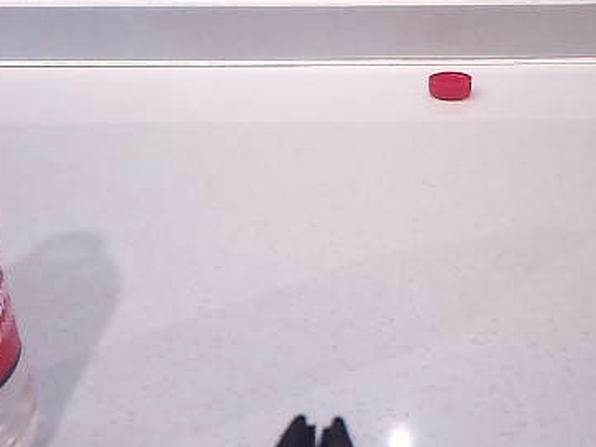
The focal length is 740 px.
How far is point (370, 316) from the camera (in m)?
0.320
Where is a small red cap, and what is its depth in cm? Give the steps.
Position in the image: (450, 86)
Edge pixels: (429, 86), (470, 86)
Span in the image = 470 − 429 = 41 px
Actual span ≈ 3.1 cm
Depth = focal length × actual span / span in the image = 740 × 3.1 / 41 = 56.0 cm
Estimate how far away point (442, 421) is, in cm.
26.5
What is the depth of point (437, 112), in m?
0.542
